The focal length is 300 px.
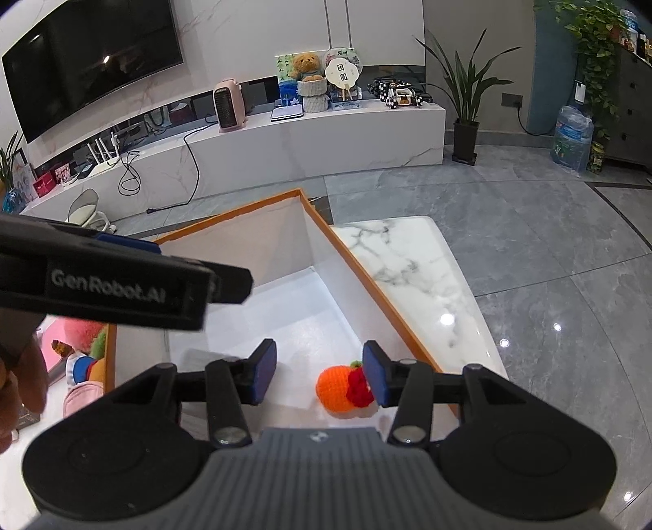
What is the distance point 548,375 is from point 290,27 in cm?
170.6

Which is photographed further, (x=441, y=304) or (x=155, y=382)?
(x=441, y=304)

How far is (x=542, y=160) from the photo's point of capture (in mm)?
1438

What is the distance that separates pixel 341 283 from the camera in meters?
0.294

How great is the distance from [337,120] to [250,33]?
64.1cm

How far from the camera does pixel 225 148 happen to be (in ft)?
4.197

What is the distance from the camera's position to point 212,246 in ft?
1.034

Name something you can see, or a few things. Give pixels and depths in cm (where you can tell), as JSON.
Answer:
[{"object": "dressed bear toy", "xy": [78, 367], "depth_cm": 24.9}, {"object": "orange crochet ball", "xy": [338, 387], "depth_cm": 23.6}, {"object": "pink backpack", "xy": [81, 402]}, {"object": "marble table", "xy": [407, 260], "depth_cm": 38.9}, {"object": "pink plush", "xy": [81, 326], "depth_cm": 28.8}]

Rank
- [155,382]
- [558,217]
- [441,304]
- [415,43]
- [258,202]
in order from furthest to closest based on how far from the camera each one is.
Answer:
[415,43]
[558,217]
[441,304]
[258,202]
[155,382]

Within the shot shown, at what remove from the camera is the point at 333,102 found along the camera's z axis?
1.292 meters

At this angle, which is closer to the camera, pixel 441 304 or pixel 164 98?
pixel 441 304

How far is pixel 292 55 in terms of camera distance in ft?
3.923

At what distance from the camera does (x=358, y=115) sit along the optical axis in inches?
48.65

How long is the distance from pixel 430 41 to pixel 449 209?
3.092ft

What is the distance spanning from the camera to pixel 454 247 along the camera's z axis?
0.991m

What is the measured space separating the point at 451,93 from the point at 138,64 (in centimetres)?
165.1

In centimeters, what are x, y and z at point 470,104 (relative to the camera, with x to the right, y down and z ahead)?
(75.7, -86.1, 123.6)

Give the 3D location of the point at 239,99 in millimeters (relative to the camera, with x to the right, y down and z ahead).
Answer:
(-370, -801, 1200)
